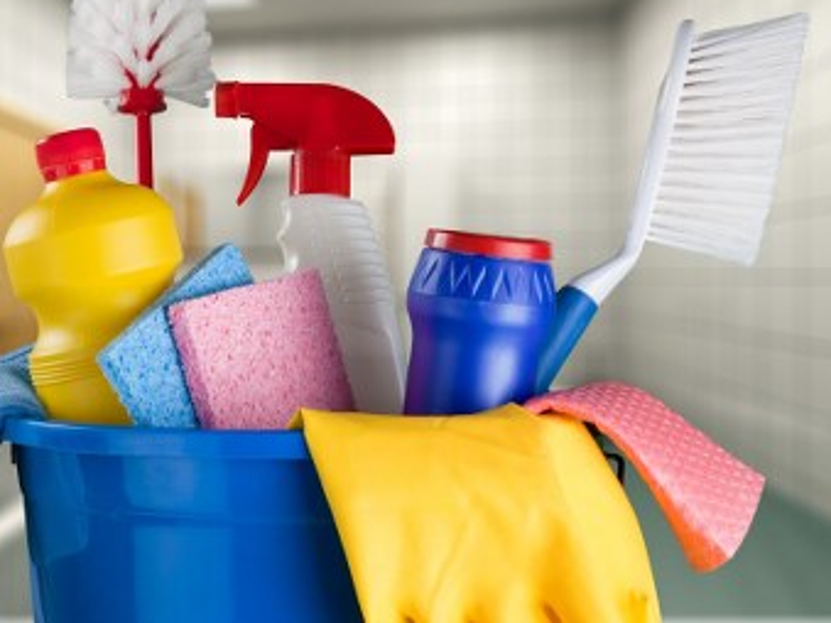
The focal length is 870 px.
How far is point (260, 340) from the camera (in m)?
0.307
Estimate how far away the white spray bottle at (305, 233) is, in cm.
35.7
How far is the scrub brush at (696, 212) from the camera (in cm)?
31.8
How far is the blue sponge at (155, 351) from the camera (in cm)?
28.4
